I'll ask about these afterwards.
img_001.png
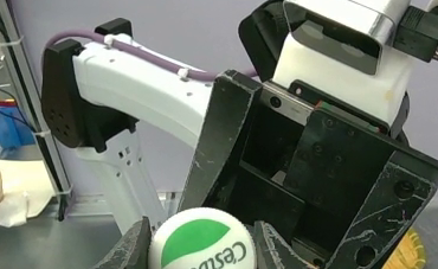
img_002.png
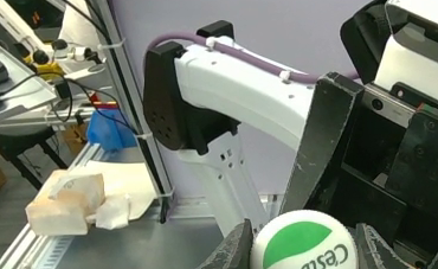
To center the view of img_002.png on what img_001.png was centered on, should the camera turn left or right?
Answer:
right
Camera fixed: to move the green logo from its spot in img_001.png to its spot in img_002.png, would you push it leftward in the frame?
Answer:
no
